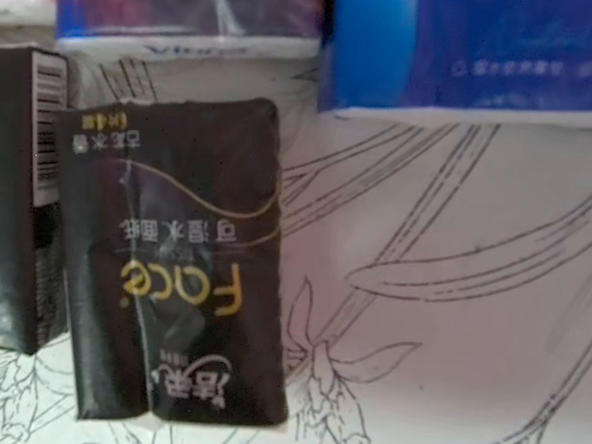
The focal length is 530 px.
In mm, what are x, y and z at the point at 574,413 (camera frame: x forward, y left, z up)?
(134, -57, -38)

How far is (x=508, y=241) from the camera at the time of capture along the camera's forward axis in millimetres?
128

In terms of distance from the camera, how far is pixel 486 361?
132mm

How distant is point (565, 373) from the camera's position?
0.132 metres

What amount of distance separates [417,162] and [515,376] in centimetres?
4.8

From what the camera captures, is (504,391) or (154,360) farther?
(504,391)

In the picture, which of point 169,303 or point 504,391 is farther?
point 504,391

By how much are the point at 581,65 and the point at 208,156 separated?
6.2 centimetres

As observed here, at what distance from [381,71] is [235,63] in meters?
0.038

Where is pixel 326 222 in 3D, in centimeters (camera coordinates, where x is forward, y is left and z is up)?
(12.7, -0.6, 0.0)

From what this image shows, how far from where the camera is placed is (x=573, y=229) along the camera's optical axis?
0.128 metres

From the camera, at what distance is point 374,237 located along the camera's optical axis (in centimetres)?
12.7

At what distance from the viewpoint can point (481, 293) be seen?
130 millimetres

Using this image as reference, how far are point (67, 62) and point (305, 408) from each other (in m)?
0.097

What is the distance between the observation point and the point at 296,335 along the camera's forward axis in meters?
0.130

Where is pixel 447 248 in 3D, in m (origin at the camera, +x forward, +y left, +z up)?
(0.128, -0.031, -0.005)

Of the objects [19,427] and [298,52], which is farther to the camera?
[19,427]

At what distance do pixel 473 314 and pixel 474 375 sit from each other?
1.3cm

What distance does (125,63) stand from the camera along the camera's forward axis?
0.396 feet

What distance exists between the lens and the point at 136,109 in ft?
0.325
